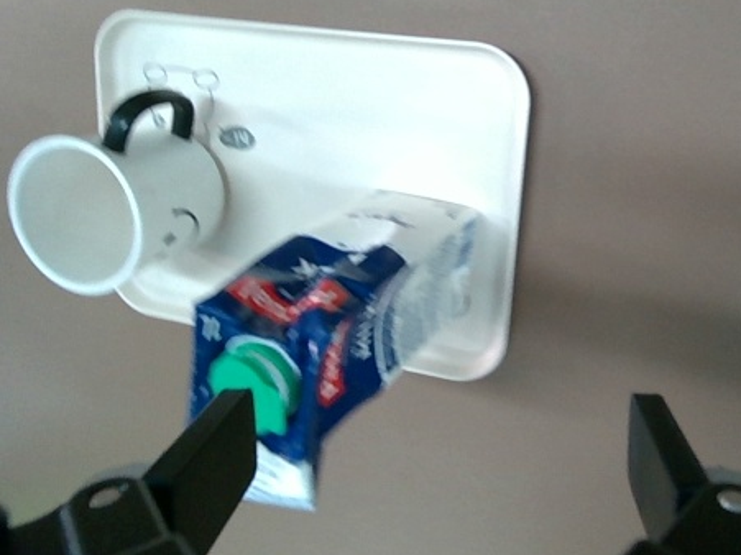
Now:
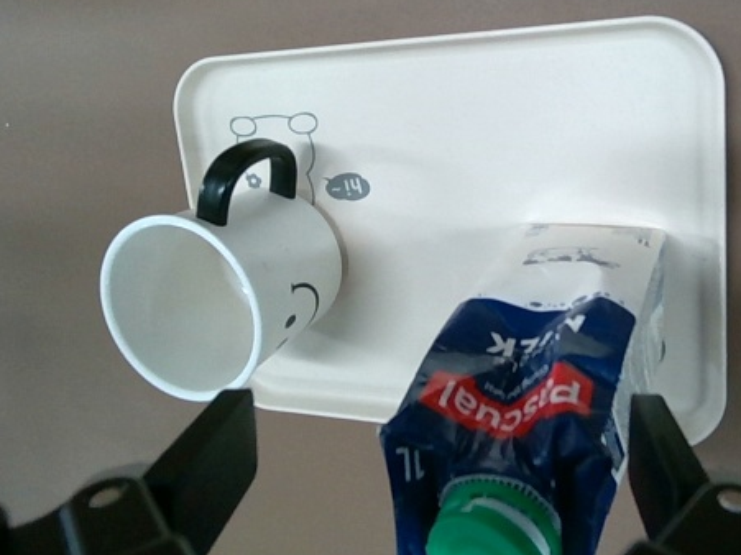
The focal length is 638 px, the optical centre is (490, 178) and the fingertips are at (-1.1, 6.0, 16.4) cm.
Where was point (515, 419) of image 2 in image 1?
[292, 313]
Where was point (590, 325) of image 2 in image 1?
[367, 262]
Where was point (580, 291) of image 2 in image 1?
[374, 240]
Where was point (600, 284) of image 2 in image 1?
[389, 237]
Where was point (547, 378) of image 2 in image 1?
[318, 288]
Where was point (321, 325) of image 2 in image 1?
[200, 250]
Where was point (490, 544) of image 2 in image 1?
[247, 377]
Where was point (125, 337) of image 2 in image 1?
[25, 231]
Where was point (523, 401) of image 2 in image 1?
[298, 301]
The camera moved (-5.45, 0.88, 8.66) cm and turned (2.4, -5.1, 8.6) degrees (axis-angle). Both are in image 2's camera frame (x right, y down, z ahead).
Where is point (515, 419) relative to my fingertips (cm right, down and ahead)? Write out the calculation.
In image 1: (292, 313)
Lens distortion: small
Without the rotation = (292, 313) rotated by (-2.4, 5.1, -8.6) degrees = (375, 362)
Disparity in x = 375 − 515 = -140 px
Pixels from centre = 375 − 490 = -115 px
Depth = (focal length × move right − pixels from centre × move ahead) / disparity = (638 × (-5.45) − (-115) × 8.66) / (-140) = (-3477.1 − (-995.9)) / (-140) = -2481.2 / (-140) = 17.7 cm
Right of the camera = (x − centre x) × depth / focal length = (515 − 490) × 17.7 / 638 = 0.7 cm
Down from the camera = (y − centre y) × depth / focal length = (419 − 178) × 17.7 / 638 = 6.7 cm
From the fingertips = (right, down, depth) − fingertips = (0.7, 6.7, 17.7) − (-1.1, 6.0, 16.4) = (1.8, 0.7, 1.3) cm
If I closed now, would that point be between the fingertips? maybe
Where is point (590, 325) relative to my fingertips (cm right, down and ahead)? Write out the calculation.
In image 1: (367, 262)
Lens distortion: small
Without the rotation = (367, 262) rotated by (-2.4, 5.1, -8.6) degrees = (440, 301)
Disparity in x = 440 − 590 = -150 px
Pixels from centre = 440 − 490 = -50 px
Depth = (focal length × move right − pixels from centre × move ahead) / disparity = (638 × (-5.45) − (-50) × 8.66) / (-150) = (-3477.1 − (-433)) / (-150) = -3044.1 / (-150) = 20.3 cm
Right of the camera = (x − centre x) × depth / focal length = (590 − 490) × 20.3 / 638 = 3.2 cm
Down from the camera = (y − centre y) × depth / focal length = (325 − 178) × 20.3 / 638 = 4.7 cm
From the fingertips = (right, down, depth) − fingertips = (3.2, 4.7, 20.3) − (-1.1, 6.0, 16.4) = (4.3, -1.3, 3.9) cm
If I closed now, would that point be between the fingertips? no
